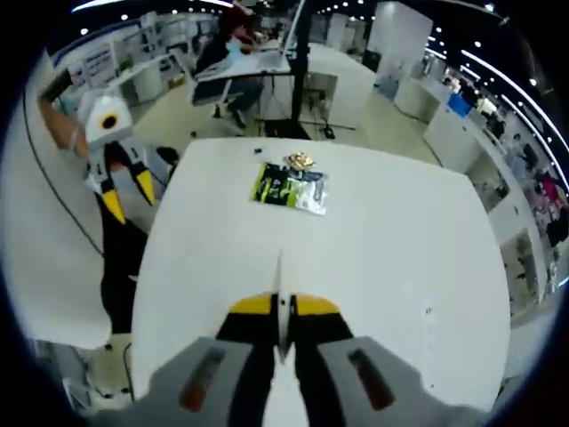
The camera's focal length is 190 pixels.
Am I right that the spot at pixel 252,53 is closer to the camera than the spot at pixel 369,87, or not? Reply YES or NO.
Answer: YES
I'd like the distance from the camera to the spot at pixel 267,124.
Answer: 67.9 inches
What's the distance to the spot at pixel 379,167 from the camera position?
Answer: 19.0 inches
